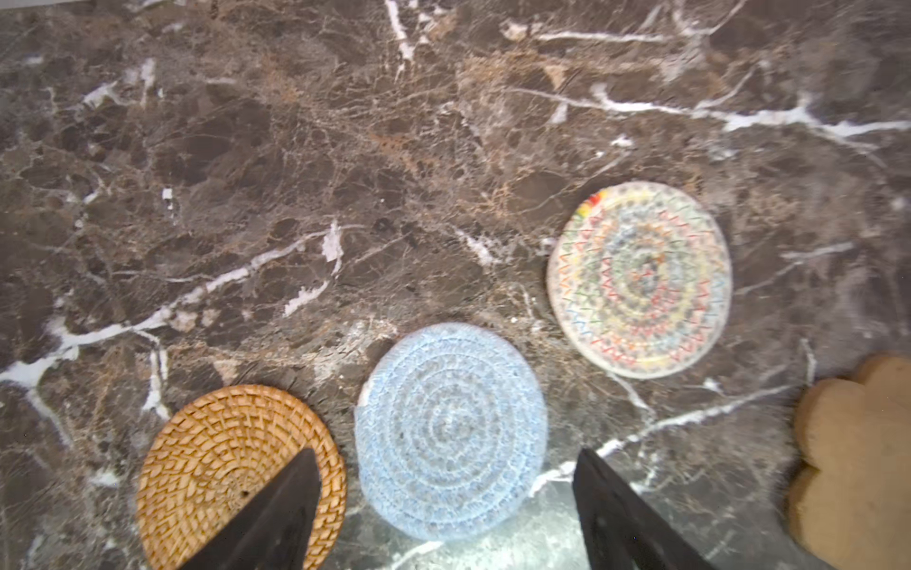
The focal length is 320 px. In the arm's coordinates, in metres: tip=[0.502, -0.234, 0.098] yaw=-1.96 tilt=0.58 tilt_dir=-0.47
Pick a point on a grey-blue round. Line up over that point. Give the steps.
Grey-blue round: pixel (450, 412)
Where the gripper would land: (433, 402)
Error right in the picture ~ 0.010 m
Error up in the picture ~ -0.006 m
Picture right, in the arm's axes = (cos(yaw), sin(yaw)) = (cos(-1.96), sin(-1.96)) = (-0.379, -0.925)
Picture up, in the arm's axes = (-sin(yaw), cos(yaw)) = (0.925, -0.379)
Move = error right * picture right + error up * picture up = 0.010 * (-0.379, -0.925) + (-0.006) * (0.925, -0.379) = (-0.009, -0.007) m
New position = tip + move = (0.502, -0.234) + (-0.009, -0.007) = (0.493, -0.241) m
Length of the move = sqrt((-0.009)**2 + (-0.007)**2) = 0.011 m
Lined up to begin with (within 0.02 m)? 0.011 < 0.02, so yes
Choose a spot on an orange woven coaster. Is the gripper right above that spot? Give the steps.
Orange woven coaster: pixel (226, 444)
Where the gripper would land: (433, 402)
Error right in the picture ~ -0.109 m
Error up in the picture ~ -0.020 m
Picture right, in the arm's axes = (cos(yaw), sin(yaw)) = (cos(-1.96), sin(-1.96)) = (-0.379, -0.925)
Picture up, in the arm's axes = (-sin(yaw), cos(yaw)) = (0.925, -0.379)
Move = error right * picture right + error up * picture up = -0.109 * (-0.379, -0.925) + (-0.020) * (0.925, -0.379) = (0.023, 0.108) m
New position = tip + move = (0.502, -0.234) + (0.023, 0.108) = (0.525, -0.126) m
Length of the move = sqrt(0.023**2 + 0.108**2) = 0.110 m
Lined up (within 0.02 m)? 0.110 >= 0.02, so no
